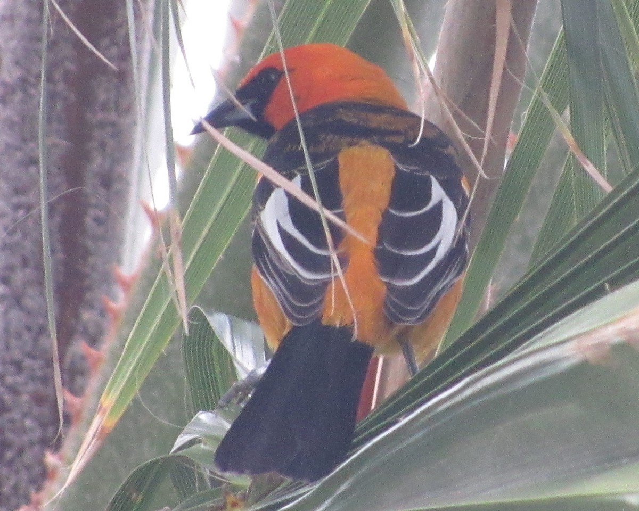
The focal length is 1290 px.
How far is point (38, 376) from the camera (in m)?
0.512
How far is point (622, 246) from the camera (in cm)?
32.7
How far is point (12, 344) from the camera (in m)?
0.519
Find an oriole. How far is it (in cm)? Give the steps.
Pixel: (304, 267)
Endpoints: (311, 478), (362, 59)
Apparent span = sqrt((362 - 311)^2 + (478 - 59)^2) = 422 px
Physical span ≈ 16.5 cm
Depth = focal length * physical span / apparent span = 1290 * 16.5 / 422 = 50.4 cm
